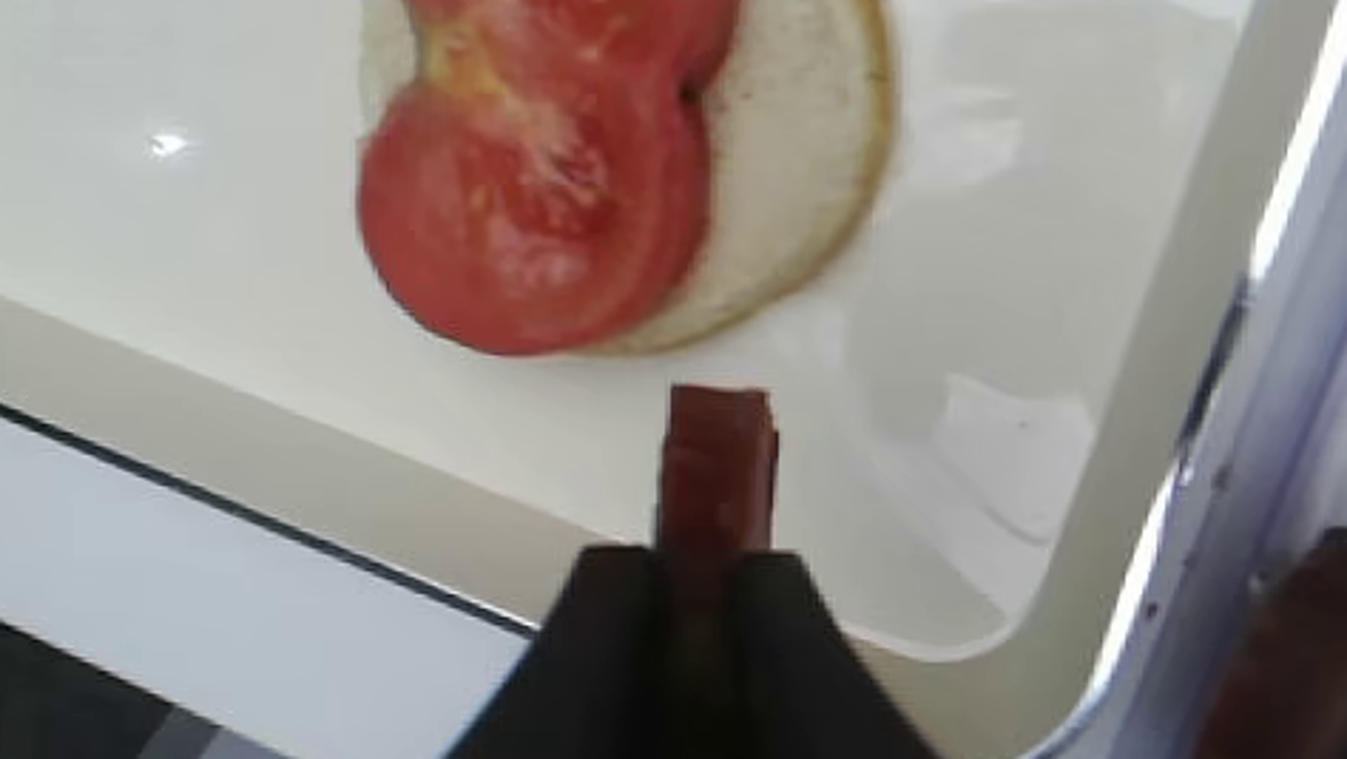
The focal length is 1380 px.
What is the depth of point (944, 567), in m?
0.23
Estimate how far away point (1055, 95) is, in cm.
21.1
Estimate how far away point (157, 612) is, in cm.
27.6
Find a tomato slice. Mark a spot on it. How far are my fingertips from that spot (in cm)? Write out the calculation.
Where the fingertips would meet: pixel (693, 662), depth ≈ 11.9 cm
Tomato slice: pixel (527, 223), depth ≈ 21.3 cm
Forward = object depth - fingertip depth = 21.3 - 11.9 = 9.4 cm
Right of the fingertips ≈ -2.6 cm
Down from the fingertips ≈ -4.1 cm
Total distance = √(forward² + right² + down²) = √(9.4² + (-2.6)² + (-4.1)²) = 10.6 cm
